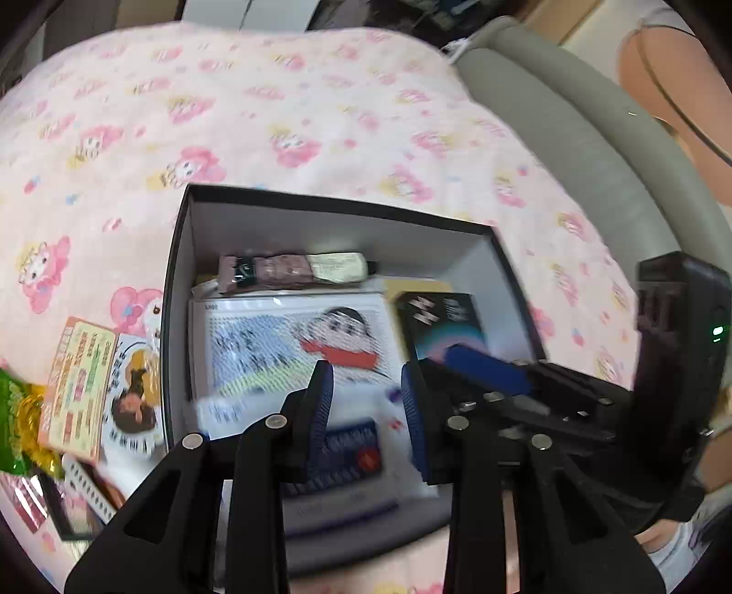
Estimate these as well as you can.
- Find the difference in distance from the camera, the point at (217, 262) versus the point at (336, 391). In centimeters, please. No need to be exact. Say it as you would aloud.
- Five centimetres
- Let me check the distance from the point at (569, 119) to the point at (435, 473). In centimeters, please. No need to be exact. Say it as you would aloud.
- One hundred one centimetres
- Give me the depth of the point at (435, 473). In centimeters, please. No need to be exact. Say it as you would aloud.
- Seven centimetres
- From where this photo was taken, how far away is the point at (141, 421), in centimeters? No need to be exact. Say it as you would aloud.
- Fourteen centimetres
